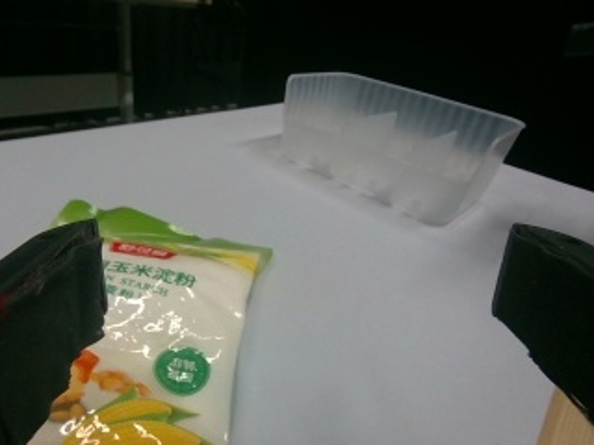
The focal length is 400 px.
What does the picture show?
It shows a white tabletop with a packet of corn starch and a clear, ridged plastic tray, seen between two dark gripper fingers.

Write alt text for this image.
A gripper's view of a corn starch bag and a translucent plastic container on a white table.

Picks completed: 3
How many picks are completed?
3 picks

Is it more than 39 cm from the camera to the pouch near (x=166, y=334)? Return a boolean.
false

What's the camera depth reading for the surface at (x=379, y=227)? (Unit: cm) Reply in plain English.
Roughly 38.5 cm from the viewpoint.

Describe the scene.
A bag of corn starch with a green top edge lies on a white table, at the lower left. Further back stands a translucent plastic container with ridged sides. Dark gripper fingers show at the left and right edges, and the background is mostly black.

